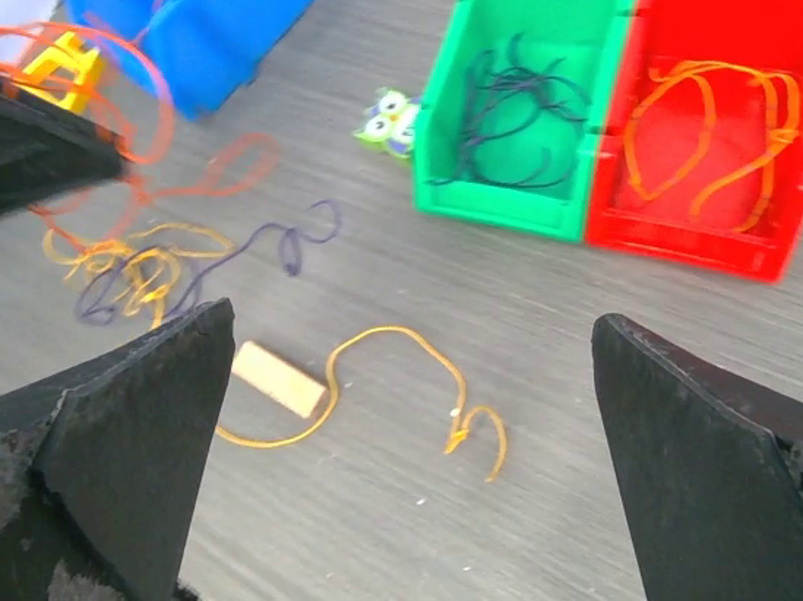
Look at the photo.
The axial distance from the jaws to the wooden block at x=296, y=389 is 13 centimeters.
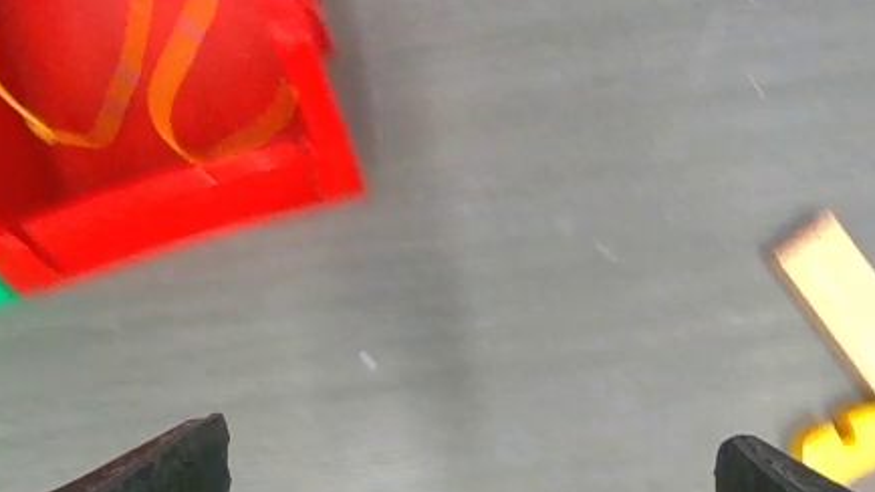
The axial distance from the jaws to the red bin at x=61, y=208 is 12 centimeters.
